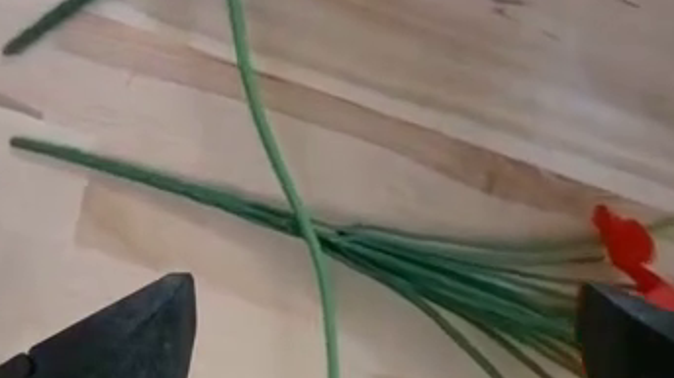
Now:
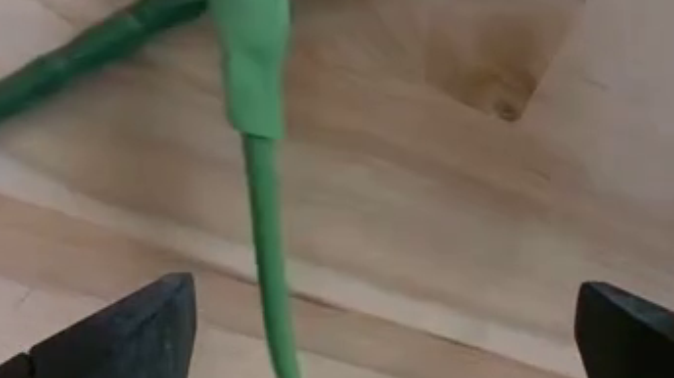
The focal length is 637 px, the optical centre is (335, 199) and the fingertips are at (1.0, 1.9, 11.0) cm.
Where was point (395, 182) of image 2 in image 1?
[308, 6]
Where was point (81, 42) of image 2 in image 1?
out of view
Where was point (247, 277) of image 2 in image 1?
[234, 63]
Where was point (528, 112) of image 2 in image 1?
out of view
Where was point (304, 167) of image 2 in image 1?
[262, 0]
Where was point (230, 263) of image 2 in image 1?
[225, 56]
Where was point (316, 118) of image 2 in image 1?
out of view
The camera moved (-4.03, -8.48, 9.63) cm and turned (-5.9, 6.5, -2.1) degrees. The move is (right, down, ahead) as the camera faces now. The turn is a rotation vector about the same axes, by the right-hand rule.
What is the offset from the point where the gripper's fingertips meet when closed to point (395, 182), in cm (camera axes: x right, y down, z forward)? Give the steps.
Match in image 1: (308, 6)
Lens distortion: small
Without the rotation = (308, 6) rotated by (5.9, -6.5, 2.1) degrees = (241, -73)
Parallax in y = -73 - 182 = -255 px
Pixels from centre = -73 - 199 = -272 px
Depth = (focal length * move down - pixels from centre * move ahead) / parallax = (637 * (-8.48) - (-272) * 9.63) / (-255) = (-5401.76 - (-2619.36)) / (-255) = -2782.4 / (-255) = 10.9 cm
Right of the camera = (x - centre x) * depth / focal length = (395 - 335) * 10.9 / 637 = 1.0 cm
Down from the camera = (y - centre y) * depth / focal length = (182 - 199) * 10.9 / 637 = -0.3 cm
Offset = (right, down, depth) - fingertips = (1.0, -0.3, 10.9) - (1.0, 1.9, 11.0) = (0.0, -2.2, -0.1) cm
Between the fingers? no
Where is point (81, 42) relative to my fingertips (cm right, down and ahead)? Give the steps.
Match in image 1: out of view, so can't triangulate
Depth by eye: about 9.4 cm
Right of the camera = (x - centre x) * depth / focal length = (81 - 335) * 9.4 / 637 = -3.7 cm
Down from the camera = (y - centre y) * depth / focal length = (42 - 199) * 9.4 / 637 = -2.3 cm
Offset = (right, down, depth) - fingertips = (-3.7, -2.3, 9.4) - (1.0, 1.9, 11.0) = (-4.7, -4.2, -1.6) cm
Between the fingers? no
